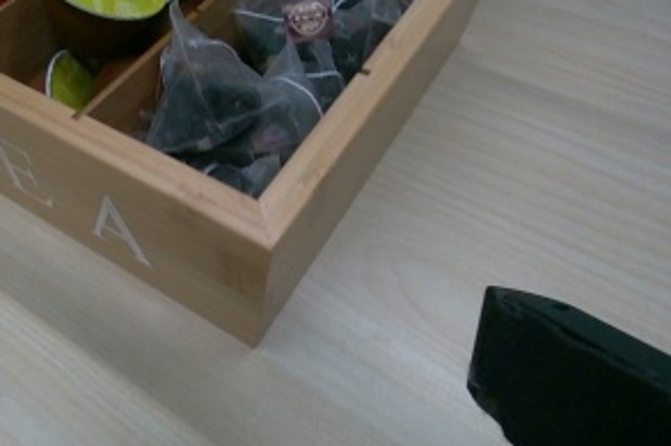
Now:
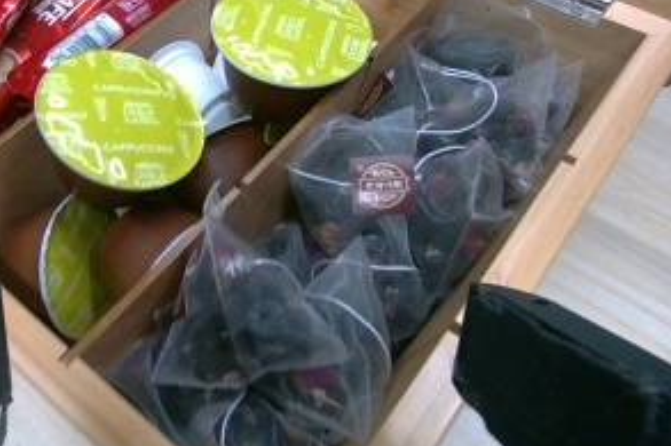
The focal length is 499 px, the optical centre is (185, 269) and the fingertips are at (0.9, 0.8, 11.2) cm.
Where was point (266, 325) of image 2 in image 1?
[227, 83]
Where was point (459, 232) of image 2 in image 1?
[365, 36]
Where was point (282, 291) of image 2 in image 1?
[236, 69]
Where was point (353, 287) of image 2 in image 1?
[290, 70]
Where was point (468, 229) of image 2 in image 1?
[371, 31]
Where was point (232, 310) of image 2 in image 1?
[198, 72]
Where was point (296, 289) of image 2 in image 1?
[246, 69]
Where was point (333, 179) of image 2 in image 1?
[269, 16]
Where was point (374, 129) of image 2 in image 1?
out of view
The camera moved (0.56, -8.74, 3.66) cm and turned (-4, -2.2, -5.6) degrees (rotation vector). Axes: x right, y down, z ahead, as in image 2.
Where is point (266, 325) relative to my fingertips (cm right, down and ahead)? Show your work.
Match in image 1: (227, 83)
Lens distortion: small
Without the rotation = (227, 83) rotated by (4, 2.2, 5.6) degrees = (268, 47)
Shift in y = 47 - 325 = -278 px
Pixels from centre = 47 - 269 = -222 px
Depth = (focal length × move down - pixels from centre × move ahead) / shift = (499 × (-8.74) - (-222) × 3.66) / (-278) = (-4361.26 - (-812.52)) / (-278) = -3548.74 / (-278) = 12.8 cm
Right of the camera = (x - centre x) × depth / focal length = (266 - 185) × 12.8 / 499 = 2.1 cm
Down from the camera = (y - centre y) × depth / focal length = (325 - 269) × 12.8 / 499 = 1.4 cm
From the fingertips = (right, down, depth) - fingertips = (2.1, 1.4, 12.8) - (0.9, 0.8, 11.2) = (1.2, 0.6, 1.6) cm
Between the fingers? maybe
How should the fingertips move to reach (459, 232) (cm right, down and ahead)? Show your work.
Match in image 1: (365, 36)
Lens distortion: small
Without the rotation = (365, 36) rotated by (4, 2.2, 5.6) degrees = (419, 9)
Shift in y = 9 - 232 = -223 px
Pixels from centre = 9 - 269 = -260 px
Depth = (focal length × move down - pixels from centre × move ahead) / shift = (499 × (-8.74) - (-260) × 3.66) / (-223) = (-4361.26 - (-951.6)) / (-223) = -3409.66 / (-223) = 15.3 cm
Right of the camera = (x - centre x) × depth / focal length = (459 - 185) × 15.3 / 499 = 8.4 cm
Down from the camera = (y - centre y) × depth / focal length = (232 - 269) × 15.3 / 499 = -1.1 cm
From the fingertips = (right, down, depth) - fingertips = (8.4, -1.1, 15.3) - (0.9, 0.8, 11.2) = (7.5, -1.9, 4.1) cm
Between the fingers? no
